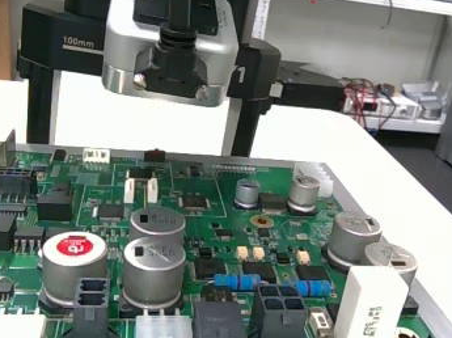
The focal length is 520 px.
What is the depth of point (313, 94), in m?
2.72
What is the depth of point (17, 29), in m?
2.50
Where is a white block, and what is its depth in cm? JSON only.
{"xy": [370, 311], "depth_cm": 14.0}
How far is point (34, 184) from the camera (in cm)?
21.0
